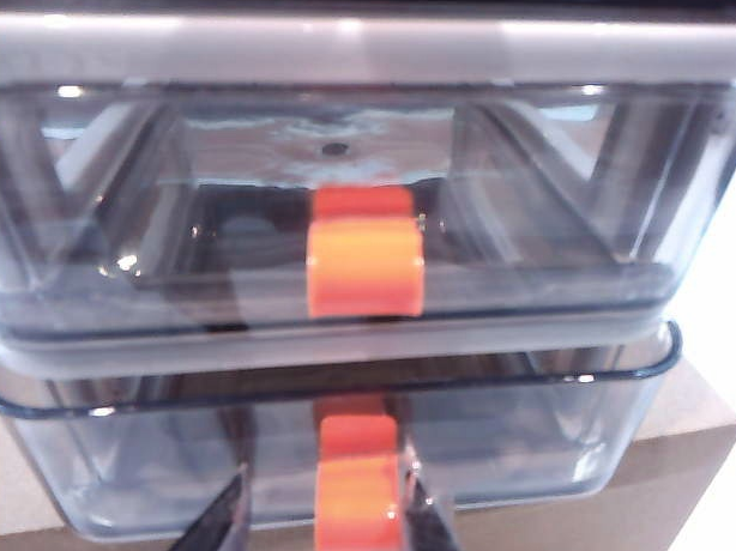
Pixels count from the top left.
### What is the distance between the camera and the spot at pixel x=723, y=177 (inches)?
3.7 in.

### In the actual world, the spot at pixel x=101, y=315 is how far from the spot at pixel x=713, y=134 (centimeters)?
10.6 cm.

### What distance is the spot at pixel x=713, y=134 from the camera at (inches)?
3.6 in.

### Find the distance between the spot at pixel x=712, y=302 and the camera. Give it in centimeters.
36.0 cm.

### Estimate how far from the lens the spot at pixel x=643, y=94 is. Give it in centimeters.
8.3 cm.

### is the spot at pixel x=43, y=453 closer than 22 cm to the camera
Yes.

